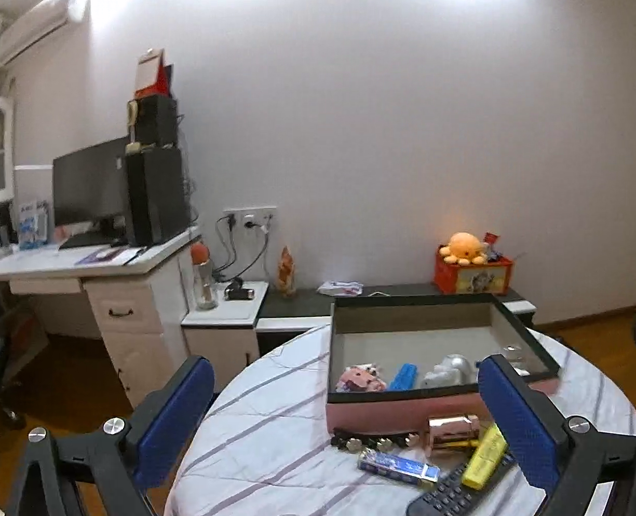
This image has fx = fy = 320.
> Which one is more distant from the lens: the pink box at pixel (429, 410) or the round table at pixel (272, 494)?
That would be the pink box.
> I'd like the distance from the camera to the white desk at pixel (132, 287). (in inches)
About 37 in.
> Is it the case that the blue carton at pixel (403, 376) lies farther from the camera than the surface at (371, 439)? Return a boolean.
true
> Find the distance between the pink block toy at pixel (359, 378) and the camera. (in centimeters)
I'd say 33 cm.
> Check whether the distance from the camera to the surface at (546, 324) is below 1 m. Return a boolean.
false
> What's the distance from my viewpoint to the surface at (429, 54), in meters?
Depth: 1.19 m.
